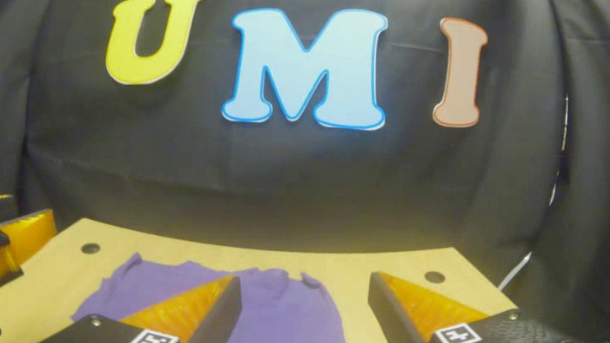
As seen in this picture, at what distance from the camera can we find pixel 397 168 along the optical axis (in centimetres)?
56.8

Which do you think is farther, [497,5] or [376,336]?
[497,5]

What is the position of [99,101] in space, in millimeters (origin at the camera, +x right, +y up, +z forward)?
(-535, 197, 534)

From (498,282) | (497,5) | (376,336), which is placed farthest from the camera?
(498,282)

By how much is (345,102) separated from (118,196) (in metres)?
0.624

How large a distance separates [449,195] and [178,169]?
648mm

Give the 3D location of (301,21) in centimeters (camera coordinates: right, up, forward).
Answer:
(-0.7, 35.9, 49.2)

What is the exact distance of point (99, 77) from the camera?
1.703 ft

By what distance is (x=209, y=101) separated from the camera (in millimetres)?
539

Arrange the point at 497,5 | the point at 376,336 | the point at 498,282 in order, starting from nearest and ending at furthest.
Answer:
the point at 376,336 → the point at 497,5 → the point at 498,282

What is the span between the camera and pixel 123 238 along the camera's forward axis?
568mm

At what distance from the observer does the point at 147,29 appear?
1.628ft

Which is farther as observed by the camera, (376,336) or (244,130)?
(244,130)

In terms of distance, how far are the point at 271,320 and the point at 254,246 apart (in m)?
0.260

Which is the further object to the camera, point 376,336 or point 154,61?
point 154,61

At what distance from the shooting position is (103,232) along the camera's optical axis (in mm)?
567

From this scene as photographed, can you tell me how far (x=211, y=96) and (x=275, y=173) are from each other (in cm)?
23.4

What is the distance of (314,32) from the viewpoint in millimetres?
495

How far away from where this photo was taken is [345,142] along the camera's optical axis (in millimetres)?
543

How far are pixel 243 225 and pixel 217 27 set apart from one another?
0.517 metres

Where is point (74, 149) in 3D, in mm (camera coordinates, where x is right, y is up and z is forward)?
(-656, 57, 561)

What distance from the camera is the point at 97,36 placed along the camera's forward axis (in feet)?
1.608

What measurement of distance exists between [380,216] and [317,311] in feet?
0.938
